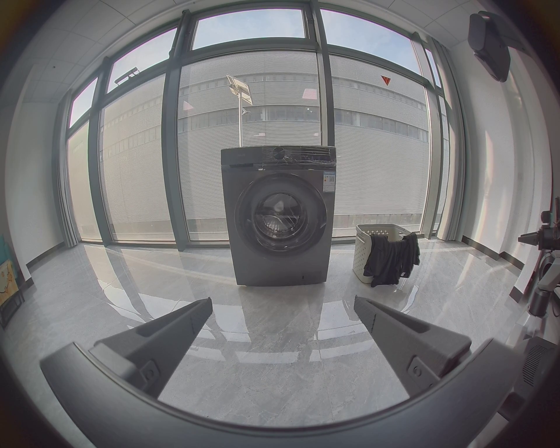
Q: whats closer to the camera the spot at pixel x=365, y=209 or the spot at pixel x=234, y=198
A: spot at pixel x=234, y=198
Q: Report the point-to-point distance between the spot at pixel x=365, y=209 and the spot at pixel x=323, y=339. Answer in inches.
A: 52.9
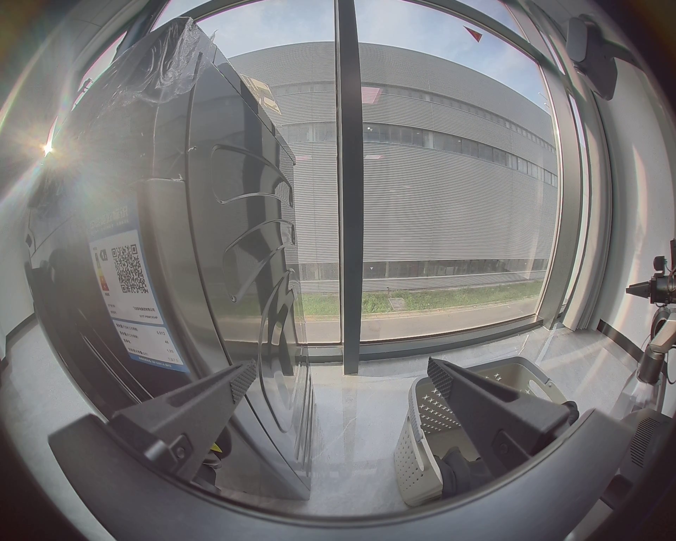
Q: whats closer to the camera the spot at pixel x=259, y=416 or the spot at pixel x=311, y=253
A: spot at pixel x=259, y=416
Q: Report the point-to-point distance between the spot at pixel x=259, y=416 and the spot at pixel x=356, y=272. Answer in inches.
A: 20.0
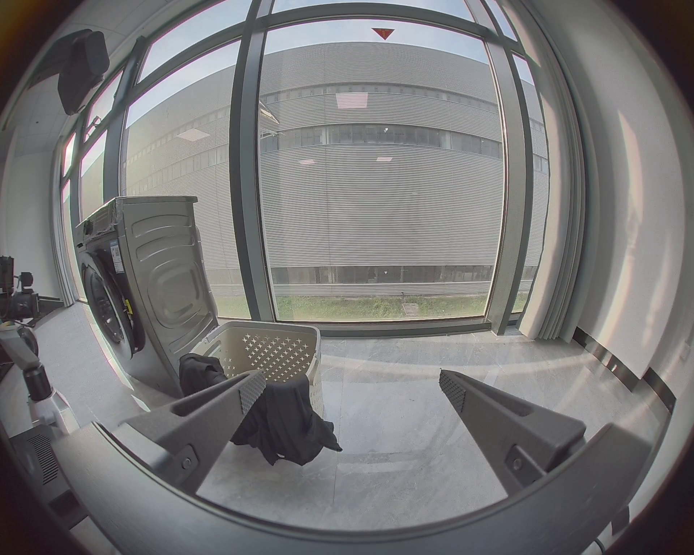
Q: whats closer to the camera the spot at pixel x=226, y=347 or the spot at pixel x=460, y=267
A: spot at pixel x=226, y=347
Q: Report the point-to-point distance between the spot at pixel x=305, y=282 and the spot at pixel x=221, y=313. Answer in inches.
A: 27.5
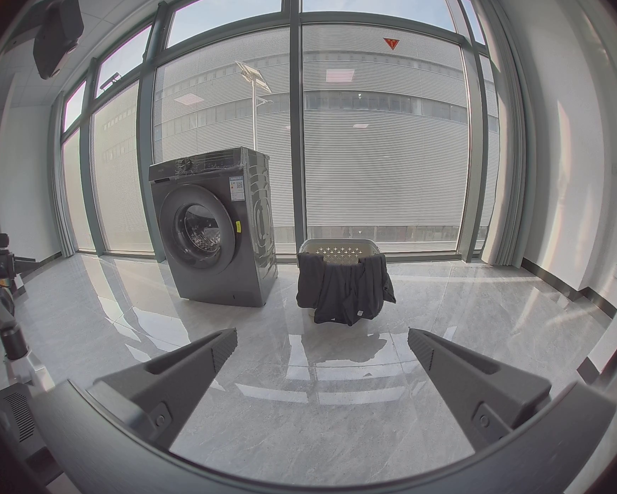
Q: whats closer to the camera the spot at pixel x=271, y=265 or the spot at pixel x=436, y=326
A: spot at pixel x=436, y=326
Q: Report the point-to-point distance between the spot at pixel x=339, y=169 and the spot at pixel x=436, y=326. Answer in inches.
A: 47.2
